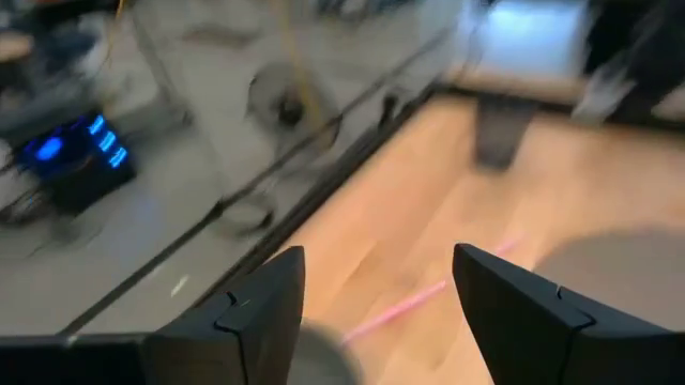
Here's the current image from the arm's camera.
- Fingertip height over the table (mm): 279
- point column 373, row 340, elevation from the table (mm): 0
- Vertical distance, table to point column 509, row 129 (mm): 58
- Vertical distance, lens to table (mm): 368
